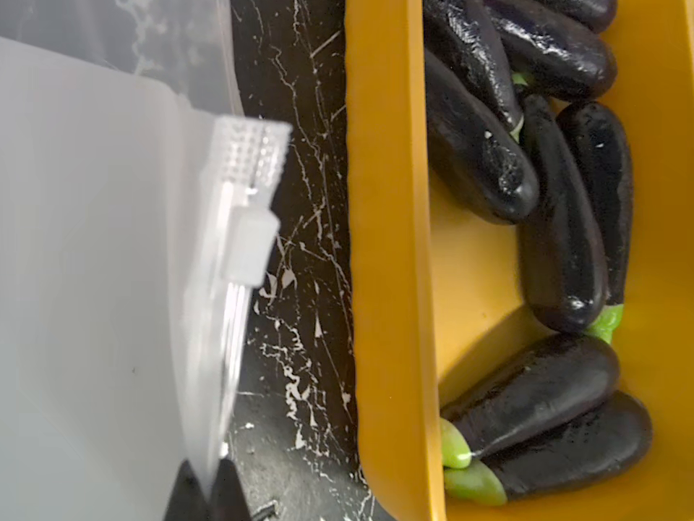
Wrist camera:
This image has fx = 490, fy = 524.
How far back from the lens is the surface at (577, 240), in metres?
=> 0.350
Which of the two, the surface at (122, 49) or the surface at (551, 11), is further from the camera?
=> surface at (551, 11)
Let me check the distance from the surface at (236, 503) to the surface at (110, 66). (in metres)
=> 0.193
